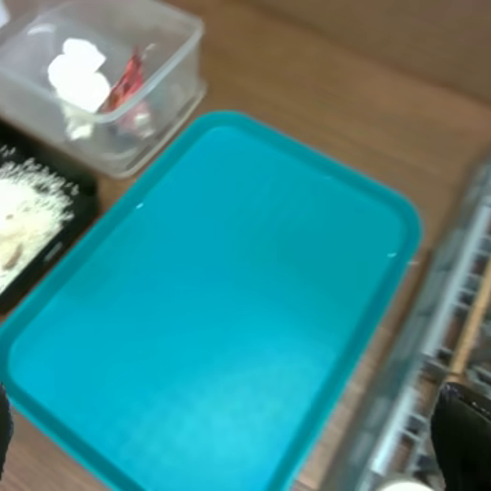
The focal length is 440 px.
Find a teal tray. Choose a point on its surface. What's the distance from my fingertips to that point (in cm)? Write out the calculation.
Where the fingertips would meet: at (218, 406), depth ≈ 9.5 cm
Teal tray: at (173, 356), depth ≈ 42.8 cm
Ahead = object depth - fingertip depth = 42.8 - 9.5 = 33.3 cm
Right of the fingertips ≈ -4.4 cm
Down from the fingertips ≈ 7.4 cm
Total distance = sqrt(ahead^2 + right^2 + down^2) = sqrt(33.3^2 + (-4.4)^2 + 7.4^2) = 34.4 cm
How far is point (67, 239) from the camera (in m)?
0.469
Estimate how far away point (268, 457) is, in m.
0.386
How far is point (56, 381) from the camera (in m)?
0.416
